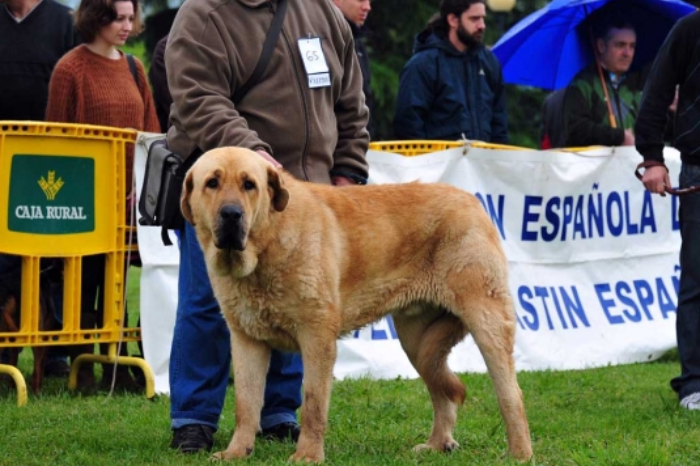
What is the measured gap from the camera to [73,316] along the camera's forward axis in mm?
15301

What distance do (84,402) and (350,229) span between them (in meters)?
4.11

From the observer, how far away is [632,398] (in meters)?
15.2

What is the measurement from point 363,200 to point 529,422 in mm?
2529

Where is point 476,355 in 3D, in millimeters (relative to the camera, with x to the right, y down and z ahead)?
(913, 880, 17551)

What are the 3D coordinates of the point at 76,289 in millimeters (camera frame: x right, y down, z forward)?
(-1718, 358, 15317)

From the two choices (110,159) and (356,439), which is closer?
(356,439)

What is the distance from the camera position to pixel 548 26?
21344 mm

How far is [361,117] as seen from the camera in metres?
12.3

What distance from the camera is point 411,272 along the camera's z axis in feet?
36.2

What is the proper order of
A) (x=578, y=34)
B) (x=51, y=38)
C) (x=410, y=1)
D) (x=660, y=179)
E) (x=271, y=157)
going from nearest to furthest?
1. (x=271, y=157)
2. (x=660, y=179)
3. (x=51, y=38)
4. (x=578, y=34)
5. (x=410, y=1)

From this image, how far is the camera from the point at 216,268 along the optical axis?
10.3 meters

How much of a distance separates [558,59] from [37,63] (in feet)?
19.8

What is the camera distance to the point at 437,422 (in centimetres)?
1148

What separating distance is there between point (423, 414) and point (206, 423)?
2287mm

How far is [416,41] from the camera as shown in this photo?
20.0 meters

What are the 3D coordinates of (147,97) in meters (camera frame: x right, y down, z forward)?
(-1.39, -0.93, 16.71)

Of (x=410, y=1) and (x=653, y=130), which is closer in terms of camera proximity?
(x=653, y=130)

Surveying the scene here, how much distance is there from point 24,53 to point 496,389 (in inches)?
284

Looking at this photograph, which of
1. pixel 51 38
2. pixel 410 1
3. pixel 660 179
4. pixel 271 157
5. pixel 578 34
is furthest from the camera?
pixel 410 1

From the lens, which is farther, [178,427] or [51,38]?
[51,38]

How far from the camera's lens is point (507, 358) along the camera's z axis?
36.2 feet

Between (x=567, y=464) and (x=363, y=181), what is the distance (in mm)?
2396
